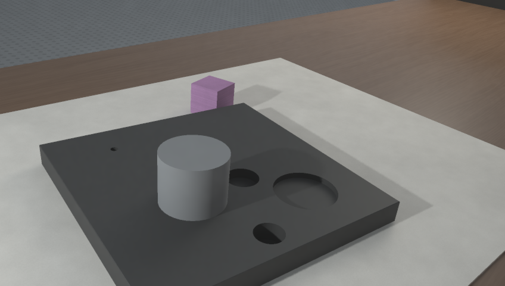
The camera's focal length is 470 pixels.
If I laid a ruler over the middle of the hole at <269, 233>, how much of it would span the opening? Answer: 0.023 metres
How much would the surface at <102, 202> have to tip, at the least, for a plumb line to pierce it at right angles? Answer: 0 deg
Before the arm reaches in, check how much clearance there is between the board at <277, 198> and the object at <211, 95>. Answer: 0.007 metres
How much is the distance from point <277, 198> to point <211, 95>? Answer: 0.183 metres
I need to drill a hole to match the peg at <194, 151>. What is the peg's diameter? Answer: 0.051 metres
